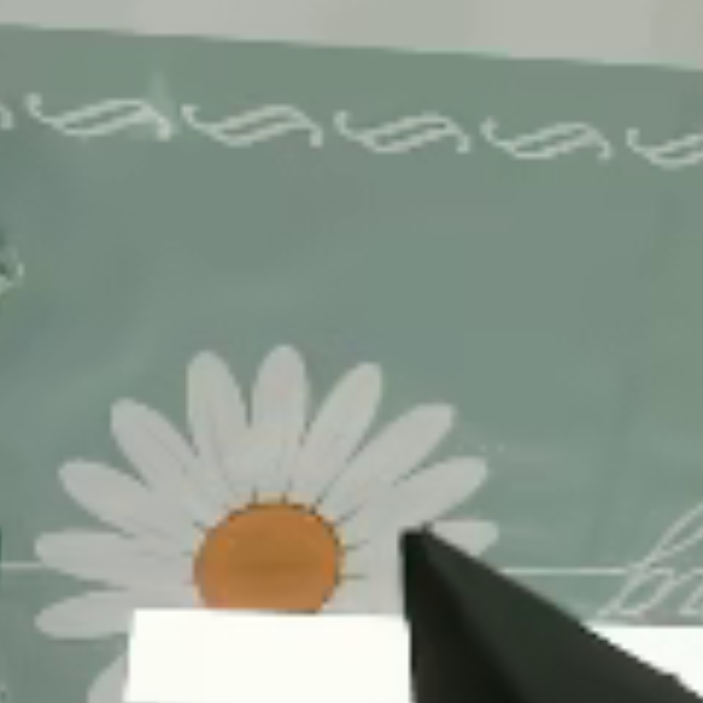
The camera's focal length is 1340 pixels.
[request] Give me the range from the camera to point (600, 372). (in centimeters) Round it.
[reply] 36 cm
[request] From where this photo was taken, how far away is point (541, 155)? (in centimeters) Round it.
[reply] 33 cm
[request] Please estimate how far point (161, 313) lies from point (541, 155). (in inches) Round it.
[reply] 4 in
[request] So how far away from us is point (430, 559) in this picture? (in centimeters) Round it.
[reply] 19 cm
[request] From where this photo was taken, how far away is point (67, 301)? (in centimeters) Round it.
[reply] 31 cm
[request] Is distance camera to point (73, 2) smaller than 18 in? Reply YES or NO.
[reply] YES
